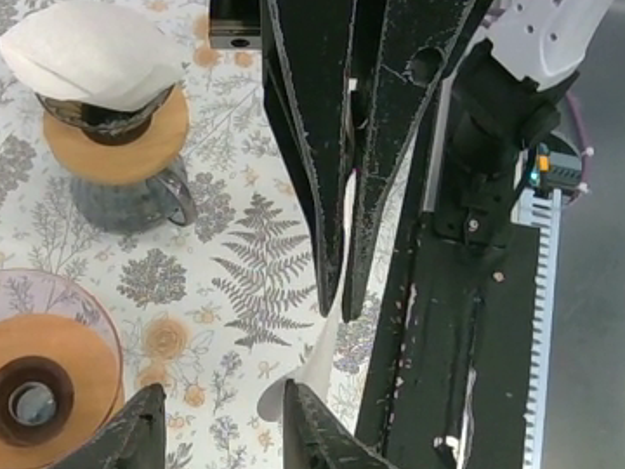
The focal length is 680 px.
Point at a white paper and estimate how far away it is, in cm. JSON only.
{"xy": [75, 51], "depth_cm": 48.6}
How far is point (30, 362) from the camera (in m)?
0.45
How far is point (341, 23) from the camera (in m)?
0.15
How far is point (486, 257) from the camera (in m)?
0.63
